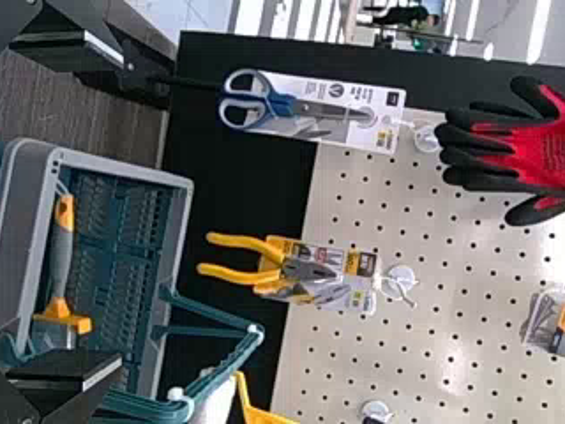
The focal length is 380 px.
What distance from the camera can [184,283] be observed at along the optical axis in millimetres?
593

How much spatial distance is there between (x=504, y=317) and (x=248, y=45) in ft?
1.709

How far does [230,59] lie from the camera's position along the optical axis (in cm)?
59.4

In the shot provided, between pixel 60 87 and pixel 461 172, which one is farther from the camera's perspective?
pixel 60 87

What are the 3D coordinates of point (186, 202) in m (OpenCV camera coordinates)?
(-0.104, -0.011, 0.426)

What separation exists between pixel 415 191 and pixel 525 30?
3366 millimetres

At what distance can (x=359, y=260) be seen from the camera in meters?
0.433

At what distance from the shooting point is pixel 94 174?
1.484 ft

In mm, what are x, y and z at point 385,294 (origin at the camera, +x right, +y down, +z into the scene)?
(132, 105, 478)

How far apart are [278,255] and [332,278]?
0.219 feet

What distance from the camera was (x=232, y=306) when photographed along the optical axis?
576 mm

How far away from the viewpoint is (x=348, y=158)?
49.1 cm

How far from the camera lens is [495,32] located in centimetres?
299.5

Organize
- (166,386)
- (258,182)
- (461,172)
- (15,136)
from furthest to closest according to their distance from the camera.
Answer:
1. (166,386)
2. (258,182)
3. (15,136)
4. (461,172)

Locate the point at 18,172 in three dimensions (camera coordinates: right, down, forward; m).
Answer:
(-0.162, -0.024, 0.244)

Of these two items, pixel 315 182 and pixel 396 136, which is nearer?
pixel 396 136

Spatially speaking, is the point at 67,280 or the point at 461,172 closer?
the point at 461,172

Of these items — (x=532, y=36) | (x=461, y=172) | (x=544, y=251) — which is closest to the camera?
(x=461, y=172)

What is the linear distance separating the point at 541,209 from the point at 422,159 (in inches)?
5.93

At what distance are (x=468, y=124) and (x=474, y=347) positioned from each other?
0.911 ft

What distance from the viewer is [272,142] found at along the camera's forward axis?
56.6cm

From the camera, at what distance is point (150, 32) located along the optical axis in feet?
1.891

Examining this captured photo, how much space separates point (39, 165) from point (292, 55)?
0.419 metres
